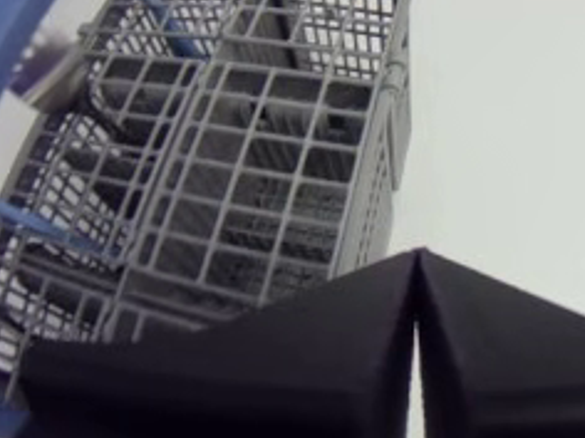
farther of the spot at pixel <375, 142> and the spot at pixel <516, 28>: The spot at pixel <516, 28>.
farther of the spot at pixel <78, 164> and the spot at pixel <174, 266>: The spot at pixel <78, 164>.
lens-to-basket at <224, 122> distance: 0.212 meters.
